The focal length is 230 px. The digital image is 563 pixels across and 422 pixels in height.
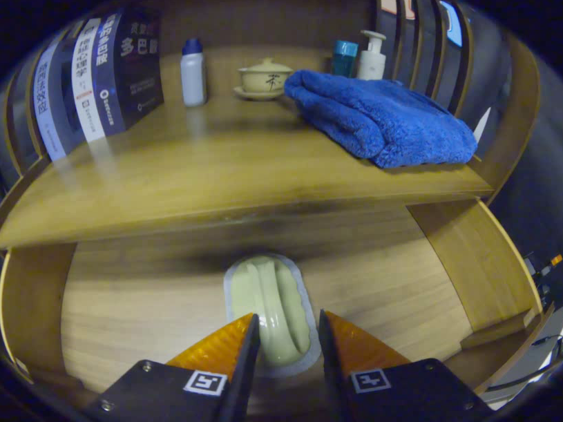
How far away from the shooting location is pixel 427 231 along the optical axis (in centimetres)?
26.4

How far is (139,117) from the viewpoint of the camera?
257 mm

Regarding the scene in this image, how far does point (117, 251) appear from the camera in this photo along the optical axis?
220mm

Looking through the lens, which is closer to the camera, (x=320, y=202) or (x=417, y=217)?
(x=320, y=202)

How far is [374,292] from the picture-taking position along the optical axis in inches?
8.07

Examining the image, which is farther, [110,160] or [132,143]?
[132,143]

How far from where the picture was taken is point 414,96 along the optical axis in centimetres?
20.1

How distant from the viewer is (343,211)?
0.14m

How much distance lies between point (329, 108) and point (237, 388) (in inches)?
8.48

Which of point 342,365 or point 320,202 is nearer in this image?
point 342,365

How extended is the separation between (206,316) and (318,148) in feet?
0.65

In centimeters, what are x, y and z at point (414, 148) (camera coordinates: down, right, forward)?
(-5.5, 9.5, 13.9)

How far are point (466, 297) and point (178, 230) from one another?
307 mm

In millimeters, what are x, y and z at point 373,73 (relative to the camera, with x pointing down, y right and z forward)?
(-273, 148, 290)

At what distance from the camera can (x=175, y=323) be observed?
0.554 feet

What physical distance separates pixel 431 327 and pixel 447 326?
2.7cm

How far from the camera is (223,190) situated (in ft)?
0.45
